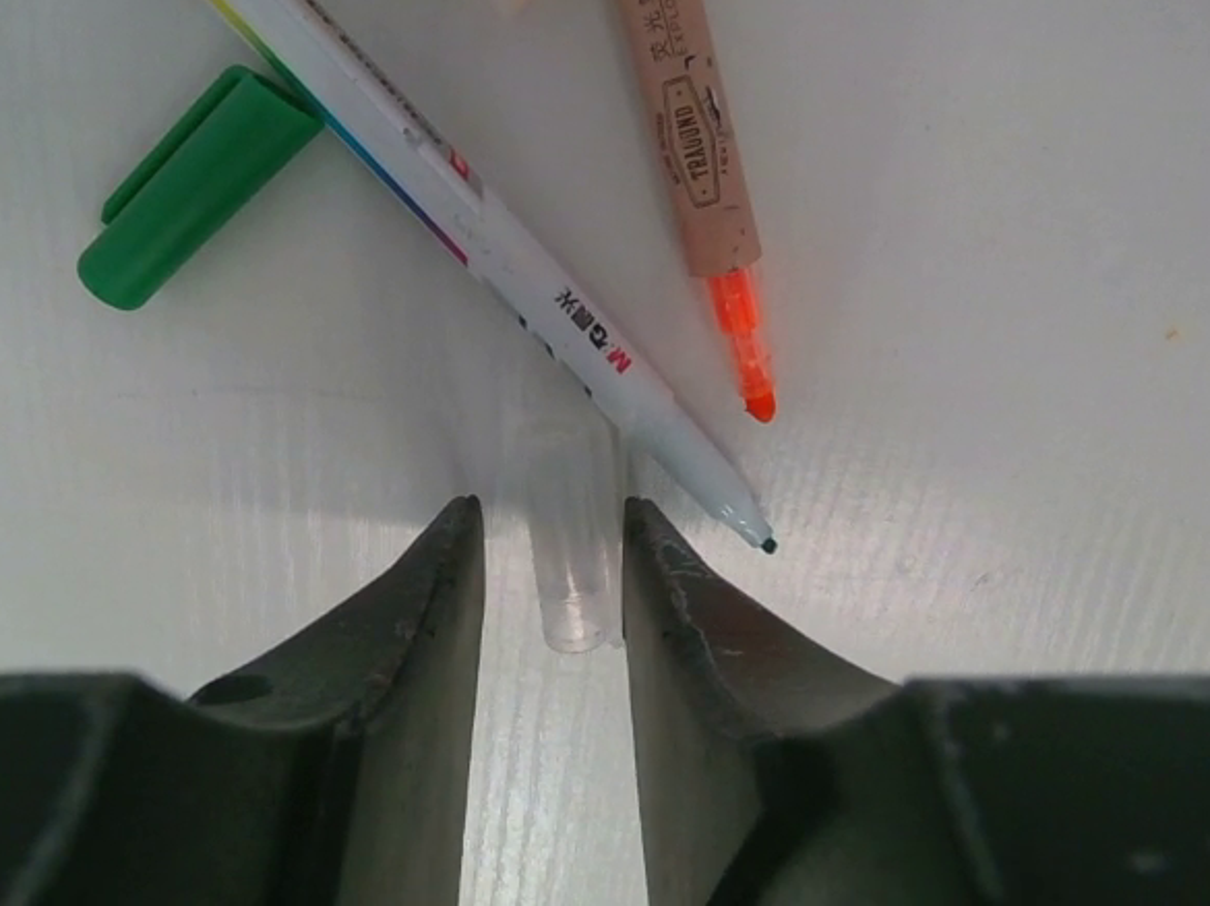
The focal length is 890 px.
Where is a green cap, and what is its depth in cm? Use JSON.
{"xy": [243, 131], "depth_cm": 12.1}
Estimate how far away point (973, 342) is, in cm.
13.9
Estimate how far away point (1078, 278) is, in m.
0.135
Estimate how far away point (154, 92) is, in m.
0.126
